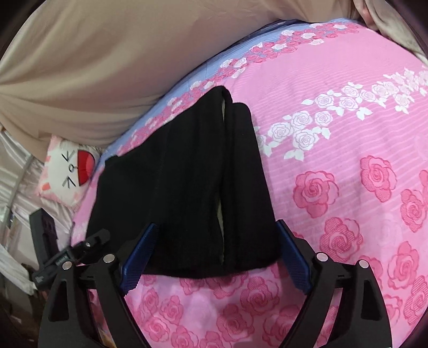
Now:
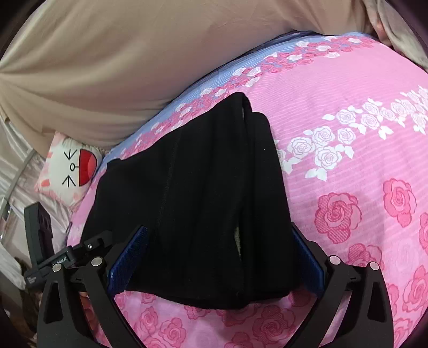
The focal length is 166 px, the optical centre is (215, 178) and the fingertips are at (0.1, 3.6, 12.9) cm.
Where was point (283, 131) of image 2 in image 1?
[264, 117]
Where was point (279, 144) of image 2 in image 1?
[260, 130]
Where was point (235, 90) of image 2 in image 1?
[221, 82]
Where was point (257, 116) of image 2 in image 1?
[238, 106]
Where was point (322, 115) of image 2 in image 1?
[301, 101]
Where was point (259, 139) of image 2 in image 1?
[239, 128]
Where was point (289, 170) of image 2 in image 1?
[269, 152]
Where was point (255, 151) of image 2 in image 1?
[235, 137]
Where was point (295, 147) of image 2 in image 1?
[275, 132]
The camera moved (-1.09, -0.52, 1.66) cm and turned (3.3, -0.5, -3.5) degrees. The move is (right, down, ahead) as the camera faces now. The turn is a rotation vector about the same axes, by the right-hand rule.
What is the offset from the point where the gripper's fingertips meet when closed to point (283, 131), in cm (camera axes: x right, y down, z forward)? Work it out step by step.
Match in image 1: (264, 117)
Lens distortion: too large to triangulate
Depth ≈ 16.4 cm
Right of the camera ≈ 7.5 cm
Down from the camera ≈ -5.1 cm
Offset = (right, down, depth) − fingertips = (7.5, -5.1, 16.4) − (0.1, 3.6, 12.9) = (7.4, -8.7, 3.5) cm
Between the fingers? no
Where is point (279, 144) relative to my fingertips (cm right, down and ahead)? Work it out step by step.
Match in image 1: (260, 130)
Lens distortion: small
With the camera's turn undone = (260, 130) rotated by (-3.3, 0.5, 3.5) degrees = (263, 143)
Parallax in x = 263 − 279 = -16 px
Pixels from centre = 263 − 215 = 48 px
Depth = (focal length × move right − pixels from centre × move ahead) ÷ parallax = (166 × (-1.09) − 48 × 1.66) ÷ (-16) = (-180.94 − 79.68) ÷ (-16) = -260.62 ÷ (-16) = 16.3 cm
Right of the camera ≈ 6.8 cm
Down from the camera ≈ -3.6 cm
Offset = (right, down, depth) − fingertips = (6.8, -3.6, 16.3) − (0.1, 3.6, 12.9) = (6.7, -7.2, 3.4) cm
Between the fingers? no
